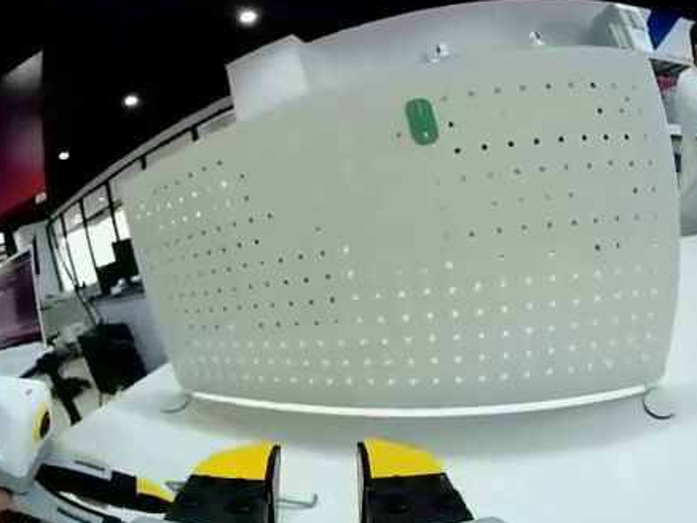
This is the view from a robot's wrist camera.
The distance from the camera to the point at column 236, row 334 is 16.7 inches.
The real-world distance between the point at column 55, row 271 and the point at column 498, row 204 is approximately 261.2 inches.
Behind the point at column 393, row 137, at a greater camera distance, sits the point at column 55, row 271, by 157.0 inches.
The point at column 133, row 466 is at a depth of 12.3 inches.
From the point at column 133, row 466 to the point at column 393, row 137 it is 19.7 inches.
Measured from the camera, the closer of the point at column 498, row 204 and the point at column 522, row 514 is the point at column 522, row 514.
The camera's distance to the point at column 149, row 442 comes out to 14.5 inches.
